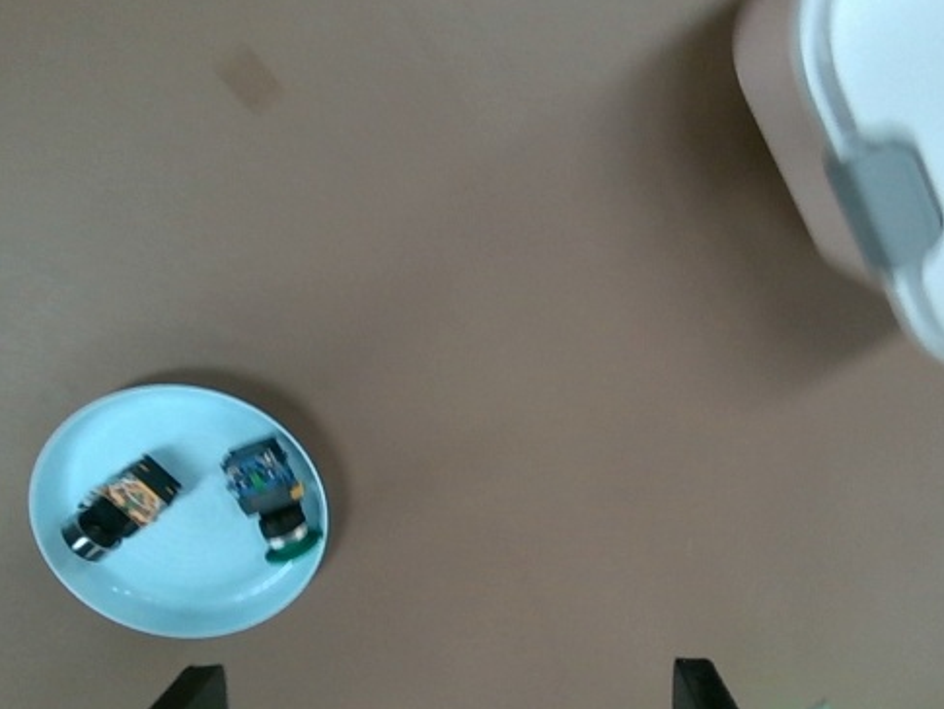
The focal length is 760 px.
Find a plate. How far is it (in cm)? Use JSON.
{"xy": [191, 577], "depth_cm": 53.3}
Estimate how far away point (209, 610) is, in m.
0.539
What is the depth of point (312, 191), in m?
0.453
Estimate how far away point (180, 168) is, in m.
0.440
